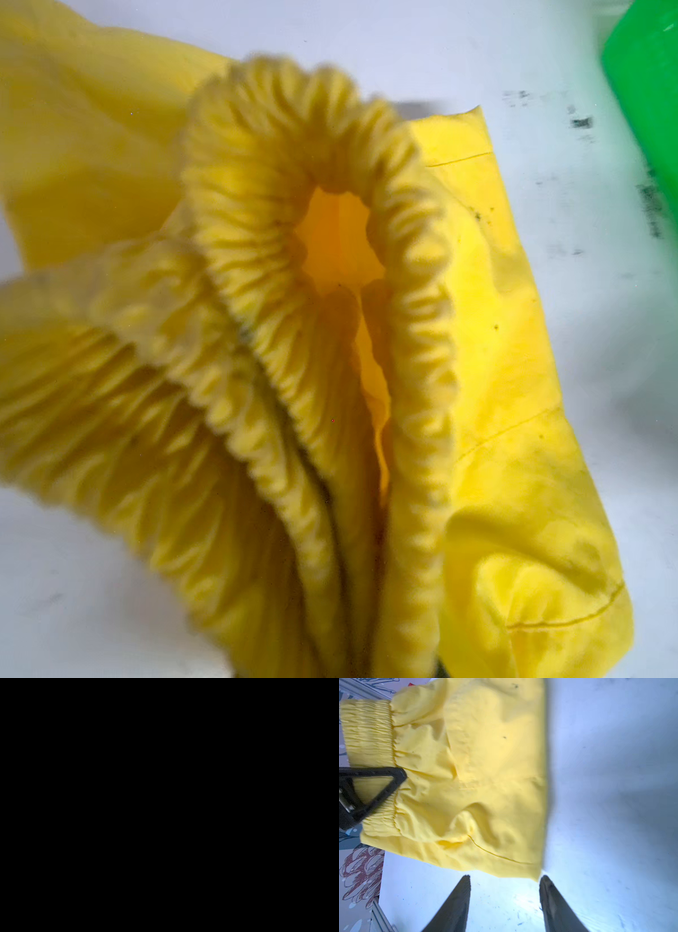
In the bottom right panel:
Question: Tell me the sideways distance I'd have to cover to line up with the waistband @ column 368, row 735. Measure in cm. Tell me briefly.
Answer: It comes to 16.8 centimeters left.

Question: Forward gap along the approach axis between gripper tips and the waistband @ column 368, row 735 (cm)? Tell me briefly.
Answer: Approximately 13.7 centimeters.

